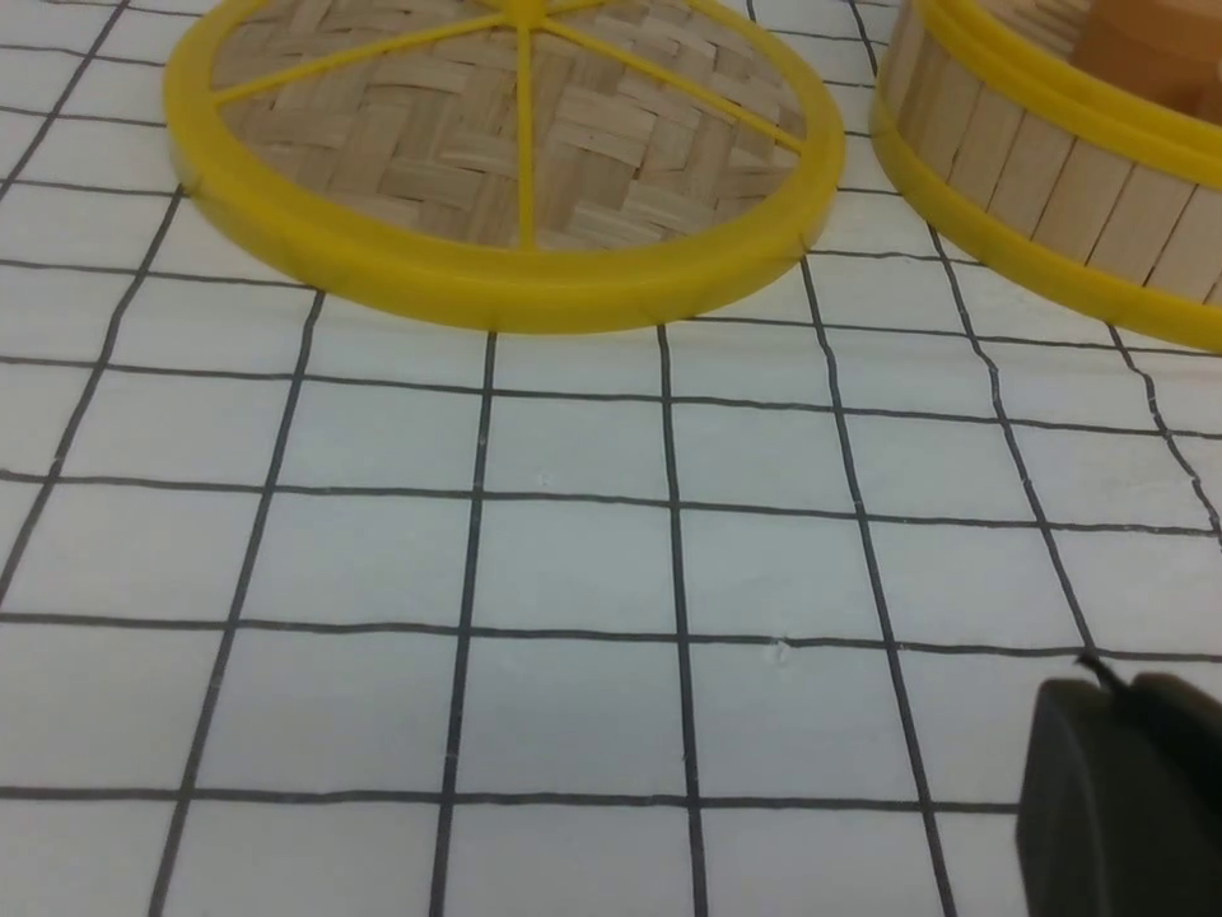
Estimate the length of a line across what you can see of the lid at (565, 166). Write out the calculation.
Actual span ≈ 20.2 cm
Edge pixels: (176, 166), (840, 166)
Apparent span = 840 - 176 = 664 px
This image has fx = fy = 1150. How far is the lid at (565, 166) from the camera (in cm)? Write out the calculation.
Depth = focal length * actual span / apparent span = 1150 * 20.2 / 664 = 35.0 cm
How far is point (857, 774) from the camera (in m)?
0.24
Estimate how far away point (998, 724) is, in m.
0.26
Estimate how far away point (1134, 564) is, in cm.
29.4
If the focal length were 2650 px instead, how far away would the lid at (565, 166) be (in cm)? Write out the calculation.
Depth = focal length * actual span / apparent span = 2650 * 20.2 / 664 = 80.6 cm
